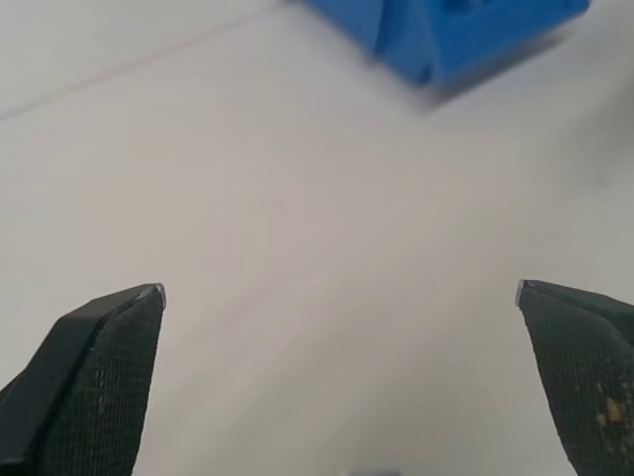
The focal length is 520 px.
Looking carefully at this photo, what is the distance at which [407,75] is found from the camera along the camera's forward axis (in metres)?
0.299

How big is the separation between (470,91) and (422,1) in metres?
0.067

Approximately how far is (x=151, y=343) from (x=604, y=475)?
7.7 centimetres

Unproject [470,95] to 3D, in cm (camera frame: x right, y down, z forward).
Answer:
(8.7, -8.1, 30.0)

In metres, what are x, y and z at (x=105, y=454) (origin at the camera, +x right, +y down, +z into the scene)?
(-0.029, 0.030, 0.070)

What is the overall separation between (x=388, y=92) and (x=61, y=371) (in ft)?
0.862

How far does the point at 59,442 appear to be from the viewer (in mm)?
59

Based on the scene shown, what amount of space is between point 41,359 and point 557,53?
0.344 meters

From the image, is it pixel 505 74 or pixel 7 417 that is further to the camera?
pixel 505 74

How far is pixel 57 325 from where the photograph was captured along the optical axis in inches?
2.88

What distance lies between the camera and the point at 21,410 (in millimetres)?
59

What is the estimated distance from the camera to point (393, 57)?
0.298m

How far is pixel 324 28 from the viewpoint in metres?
0.328

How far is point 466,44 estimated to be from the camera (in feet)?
0.890

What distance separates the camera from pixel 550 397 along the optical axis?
3.61 inches

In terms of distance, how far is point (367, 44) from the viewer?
1.003ft

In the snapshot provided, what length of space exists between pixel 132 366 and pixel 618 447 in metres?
0.073

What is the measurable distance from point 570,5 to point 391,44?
108 millimetres

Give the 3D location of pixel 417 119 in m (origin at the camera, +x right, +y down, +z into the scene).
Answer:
(0.054, -0.065, 0.286)
